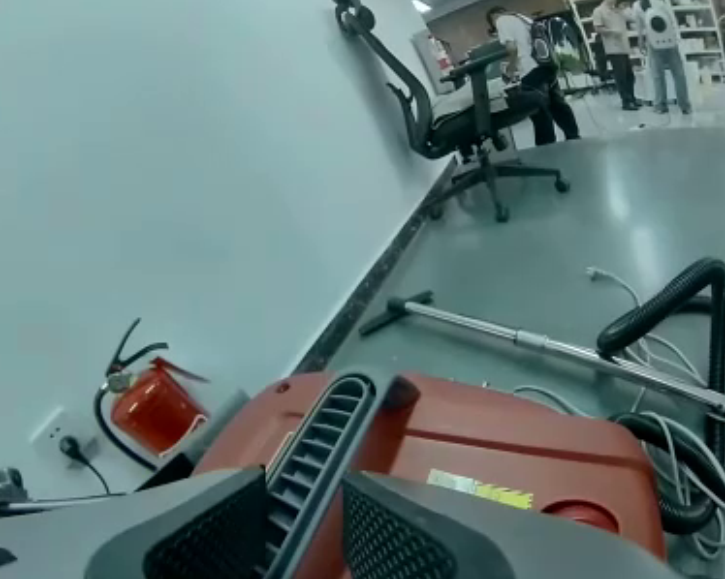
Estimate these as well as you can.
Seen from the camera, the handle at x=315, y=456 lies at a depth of 10.9 cm.
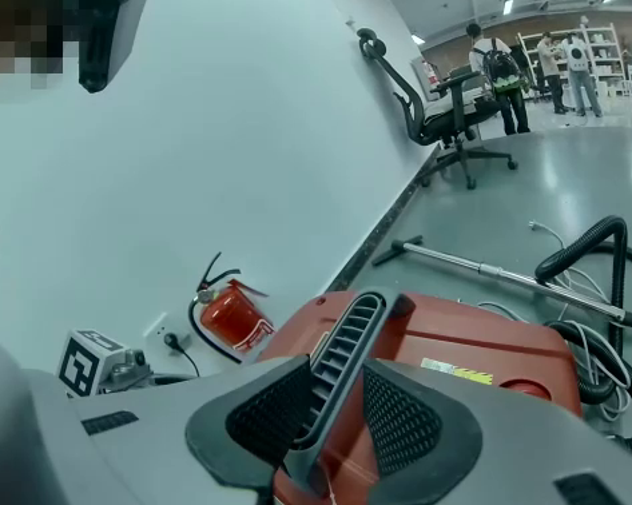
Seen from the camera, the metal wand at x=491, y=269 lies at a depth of 47.1 cm.
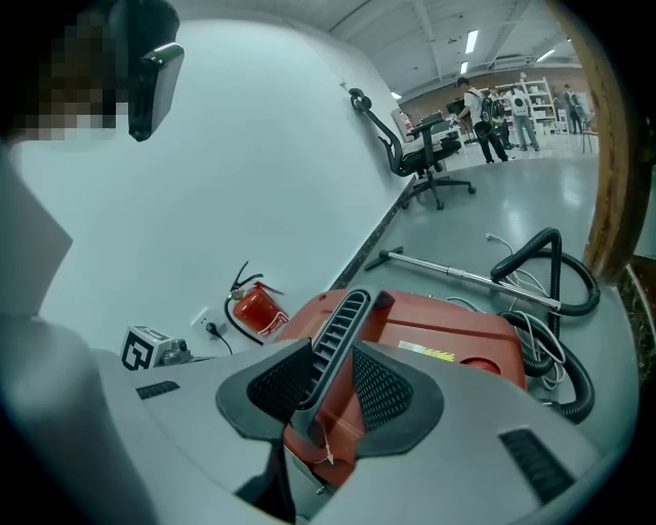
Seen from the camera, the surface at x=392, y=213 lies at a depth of 128.7 cm.
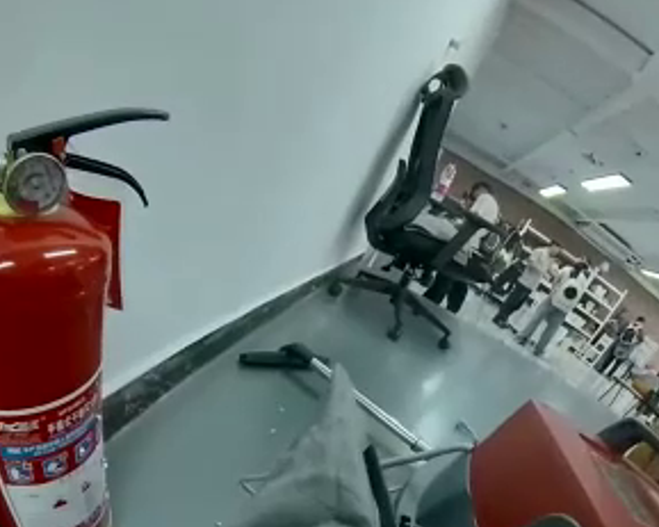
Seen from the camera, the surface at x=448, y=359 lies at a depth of 153.1 cm.
